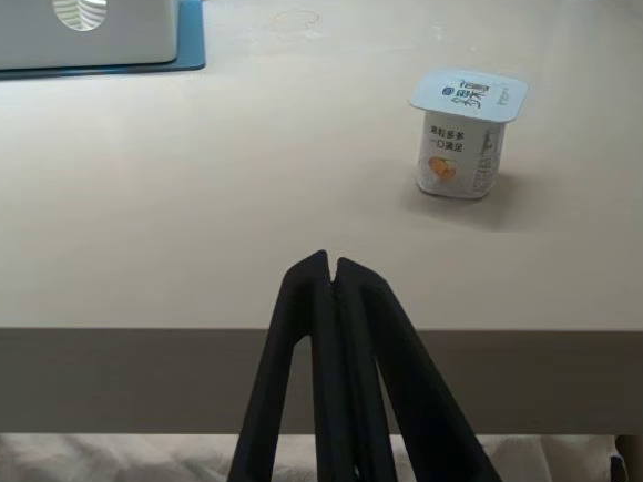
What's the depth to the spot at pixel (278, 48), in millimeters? 637 millimeters.
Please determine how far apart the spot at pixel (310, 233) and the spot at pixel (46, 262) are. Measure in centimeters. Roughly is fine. Estimated: 15 centimeters.
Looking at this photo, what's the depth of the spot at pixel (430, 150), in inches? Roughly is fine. It's roughly 18 inches from the lens.
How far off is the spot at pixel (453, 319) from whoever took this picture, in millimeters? 379 millimeters or so.
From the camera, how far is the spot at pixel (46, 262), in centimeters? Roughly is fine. I'd estimate 40 centimeters.
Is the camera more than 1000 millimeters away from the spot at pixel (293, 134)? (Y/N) N
